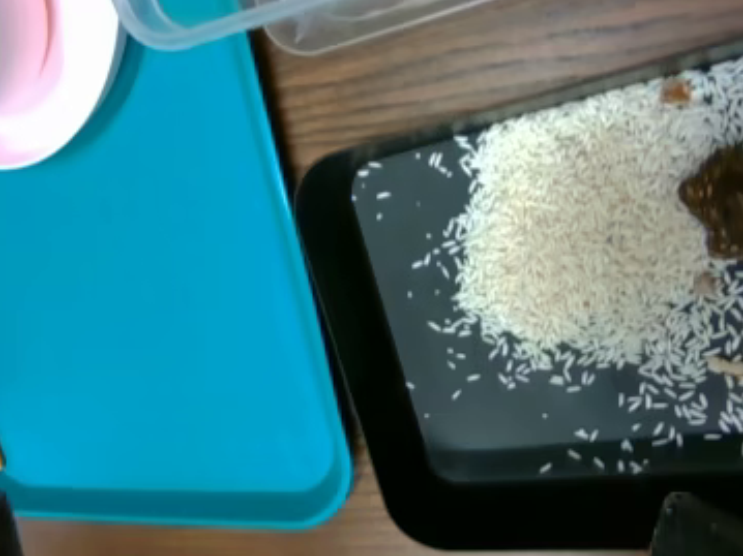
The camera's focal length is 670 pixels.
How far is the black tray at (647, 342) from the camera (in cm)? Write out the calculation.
Actual span ≈ 19.2 cm
Edge pixels: (647, 67), (647, 536)
Apparent span = 536 − 67 = 469 px
Depth = focal length × actual span / apparent span = 670 × 19.2 / 469 = 27.4 cm
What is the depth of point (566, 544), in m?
0.291
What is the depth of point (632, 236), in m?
0.266
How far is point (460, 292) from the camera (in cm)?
30.3
